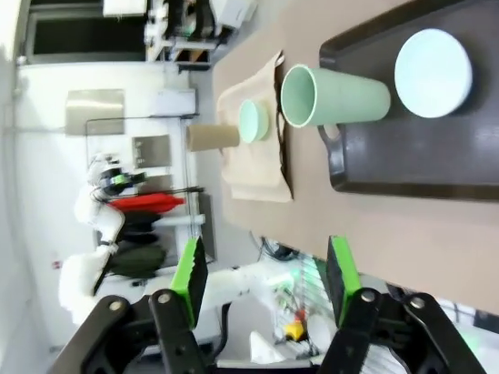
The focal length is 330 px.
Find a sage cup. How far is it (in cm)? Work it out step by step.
Location: (344, 100)
Edges: (335, 72), (335, 124)
Apparent size = 124 − 72 = 52 px
Actual size ≈ 7.3 cm
Depth = focal length × actual size / apparent size = 330 × 7.3 / 52 = 46.3 cm
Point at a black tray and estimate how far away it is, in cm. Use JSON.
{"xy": [457, 156], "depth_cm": 39.6}
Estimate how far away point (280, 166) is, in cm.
77.7
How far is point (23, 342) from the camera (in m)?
2.609
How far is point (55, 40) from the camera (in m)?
3.886
